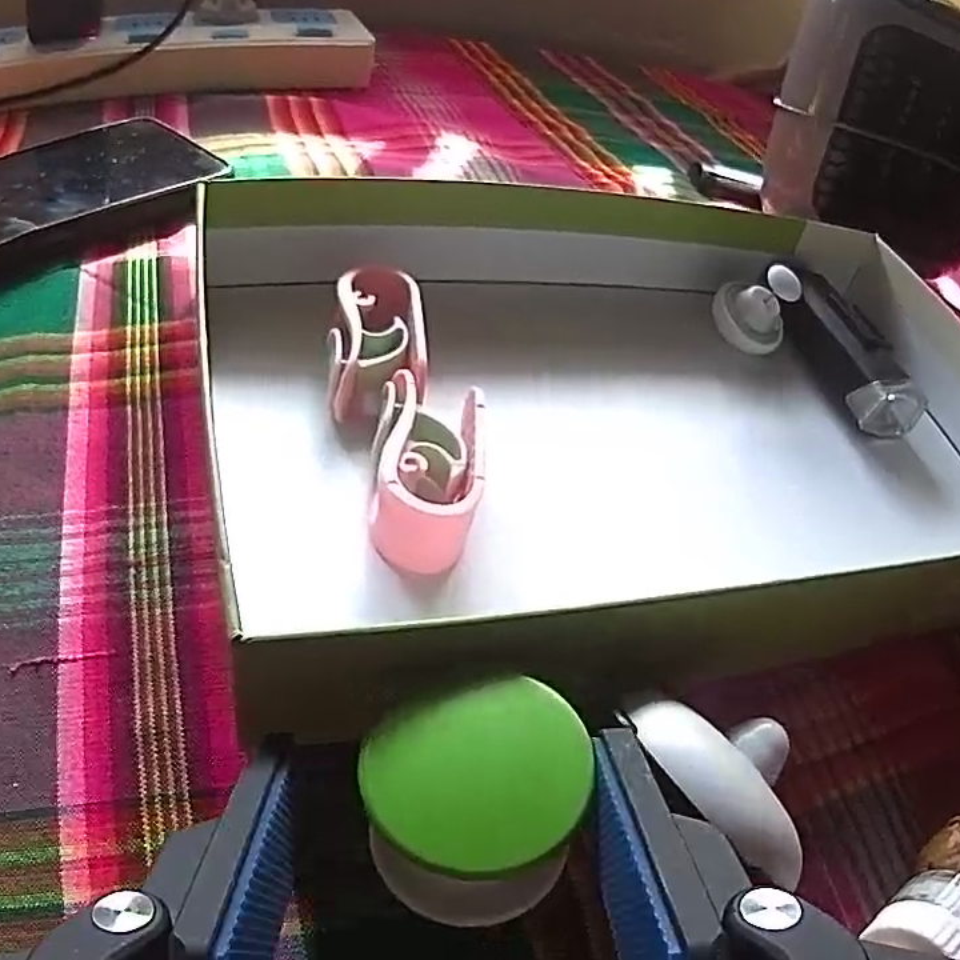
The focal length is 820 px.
Is the green cap at (475,783) narrow enough for a 0.6 inches grip? Answer in JSON. Answer: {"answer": false}
The green cap at (475,783) stays where it is. Does the black phone at (104,188) need to move up or down in the image to get there? Answer in JSON. Answer: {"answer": "down"}
To reach the black phone at (104,188), does the green cap at (475,783) need to go left or right, judging by the image? Answer in JSON. Answer: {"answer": "left"}
If the robot picked up the green cap at (475,783) and set it down at the black phone at (104,188), would the object move farther from the camera or closer to the camera? Answer in JSON. Answer: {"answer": "farther"}
